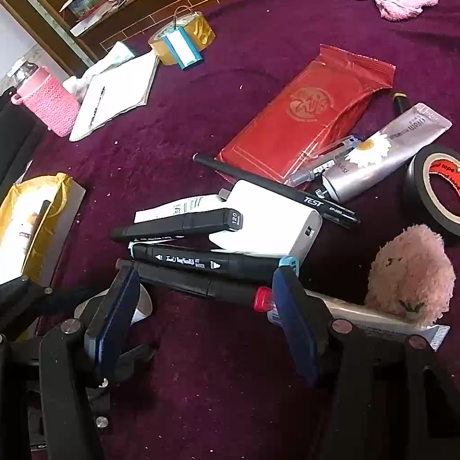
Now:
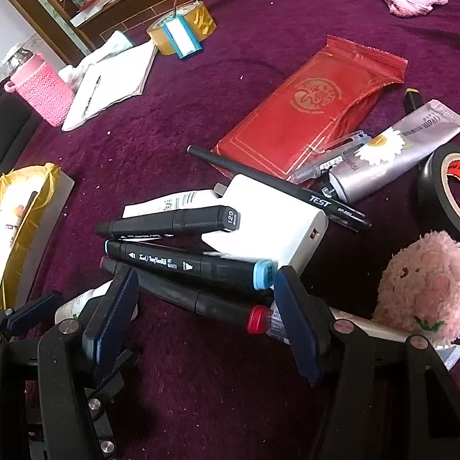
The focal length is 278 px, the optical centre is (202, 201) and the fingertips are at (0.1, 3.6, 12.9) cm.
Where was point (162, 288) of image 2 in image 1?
[174, 283]
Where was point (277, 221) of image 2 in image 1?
[276, 220]
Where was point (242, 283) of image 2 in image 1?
[247, 276]
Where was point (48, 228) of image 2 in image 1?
[62, 235]
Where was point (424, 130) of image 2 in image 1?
[410, 132]
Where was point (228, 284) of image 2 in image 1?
[234, 276]
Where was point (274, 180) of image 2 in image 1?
[272, 184]
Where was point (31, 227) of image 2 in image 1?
[46, 234]
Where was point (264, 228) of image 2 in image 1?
[265, 227]
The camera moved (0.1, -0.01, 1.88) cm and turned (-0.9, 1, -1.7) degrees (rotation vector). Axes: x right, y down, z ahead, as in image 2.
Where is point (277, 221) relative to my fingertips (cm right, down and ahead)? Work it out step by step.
Same point in image 1: (276, 220)
Lens distortion: small
With the camera's turn undone = (276, 220) rotated by (0.9, -1, 1.7) degrees = (270, 218)
Disparity in x = 270 − 277 = -7 px, too small to triangulate
Depth by eye ≈ 13.5 cm
Right of the camera = (x − centre x) × depth / focal length = (277 − 202) × 13.5 / 278 = 3.6 cm
Down from the camera = (y − centre y) × depth / focal length = (221 − 201) × 13.5 / 278 = 1.0 cm
From the fingertips = (right, down, depth) − fingertips = (3.6, 1.0, 13.5) − (0.1, 3.6, 12.9) = (3.5, -2.6, 0.6) cm
Would the fingertips close on that exact spot? no
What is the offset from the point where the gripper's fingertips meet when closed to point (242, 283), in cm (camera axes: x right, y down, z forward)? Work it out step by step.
Same point in image 1: (247, 276)
Lens distortion: small
With the camera's turn undone = (247, 276) rotated by (0.9, -1, 1.7) degrees = (240, 272)
Disparity in y = 272 − 283 = -11 px
Pixels from centre = 272 − 201 = 71 px
Depth = (focal length × move down − pixels from centre × move ahead) / disparity = (278 × (-0.01) − 71 × 1.88) / (-11) = (-2.78 − 133.48) / (-11) = -136.26 / (-11) = 12.4 cm
Right of the camera ≈ 1.9 cm
Down from the camera ≈ 3.8 cm
From the fingertips = (right, down, depth) − fingertips = (1.9, 3.8, 12.4) − (0.1, 3.6, 12.9) = (1.8, 0.2, -0.5) cm
Would the fingertips close on that exact spot? yes
